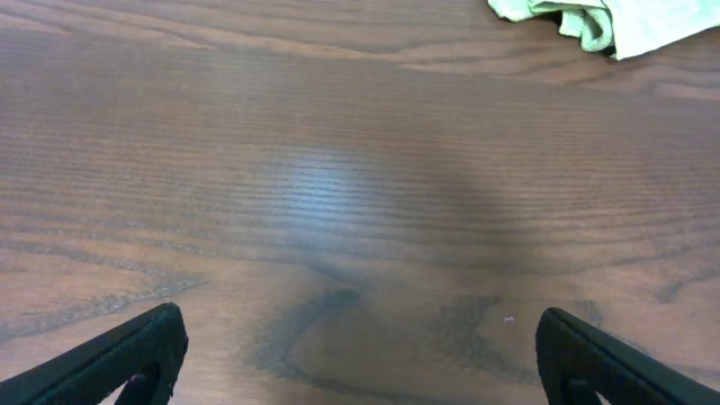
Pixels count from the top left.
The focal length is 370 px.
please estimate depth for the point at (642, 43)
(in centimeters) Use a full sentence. From where the picture was taken, the point at (642, 43) is about 30 cm away.
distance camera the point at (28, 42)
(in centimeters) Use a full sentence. The distance between the lens and the point at (28, 42) is 26 cm.
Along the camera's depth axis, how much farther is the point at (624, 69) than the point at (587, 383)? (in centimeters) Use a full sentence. The depth of the point at (624, 69) exceeds that of the point at (587, 383) by 24 cm.
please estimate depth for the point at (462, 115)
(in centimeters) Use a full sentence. The distance between the lens and the point at (462, 115) is 27 cm.
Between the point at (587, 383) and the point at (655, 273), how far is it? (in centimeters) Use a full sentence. The actual distance between the point at (655, 273) and the point at (587, 383) is close to 19 cm.
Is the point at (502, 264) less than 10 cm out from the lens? No.
